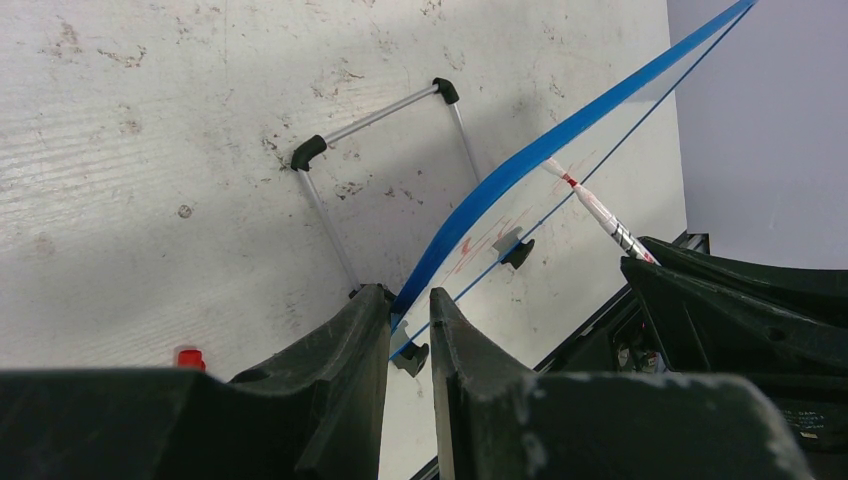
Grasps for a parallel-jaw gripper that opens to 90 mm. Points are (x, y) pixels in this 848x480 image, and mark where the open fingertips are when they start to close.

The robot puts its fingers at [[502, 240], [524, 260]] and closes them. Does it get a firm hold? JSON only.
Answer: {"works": true}

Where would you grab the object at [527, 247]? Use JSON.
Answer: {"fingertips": [[498, 232], [527, 273]]}

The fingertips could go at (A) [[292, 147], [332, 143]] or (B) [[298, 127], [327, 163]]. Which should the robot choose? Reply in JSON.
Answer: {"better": "B", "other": "slips"}

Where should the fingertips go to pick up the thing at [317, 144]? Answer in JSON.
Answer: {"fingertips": [[275, 199], [334, 110]]}

